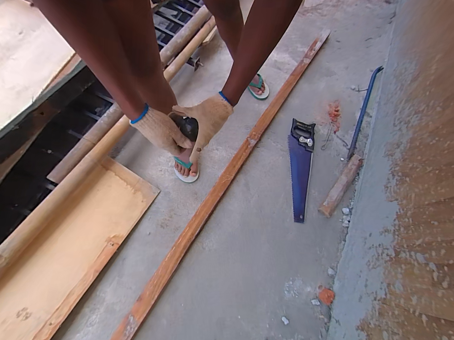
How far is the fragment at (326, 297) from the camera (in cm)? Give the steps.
Opposite edges: (318, 292), (333, 299)
Physical span ~ 6.0 cm
Span in pixels = sqrt((333 - 318)**2 + (299 - 292)**2) = 17 px
Focal length ~ 200 px
Depth = focal length * physical span / span in pixels = 200 * 6.0 / 17 = 70.6 cm
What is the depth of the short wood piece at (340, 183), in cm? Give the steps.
Opposite edges: (360, 157), (323, 214)
Physical span ~ 31.3 cm
Span in pixels = sqrt((360 - 323)**2 + (214 - 157)**2) = 68 px
Depth = focal length * physical span / span in pixels = 200 * 31.3 / 68 = 92.1 cm
